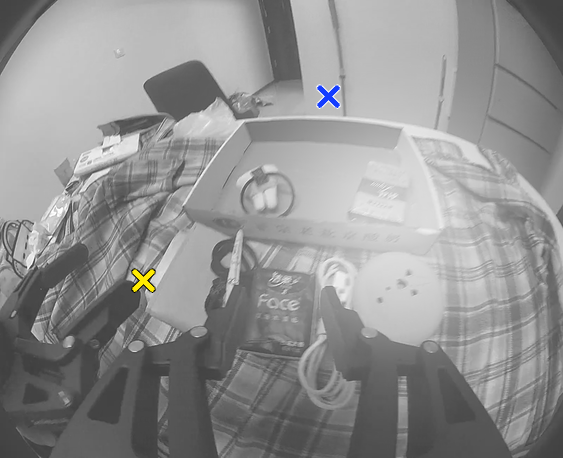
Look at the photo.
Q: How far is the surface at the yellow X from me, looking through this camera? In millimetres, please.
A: About 200 millimeters.
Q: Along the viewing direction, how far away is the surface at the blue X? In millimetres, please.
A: About 1102 millimeters.
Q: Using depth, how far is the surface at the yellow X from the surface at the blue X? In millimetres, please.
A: About 1349 millimeters.
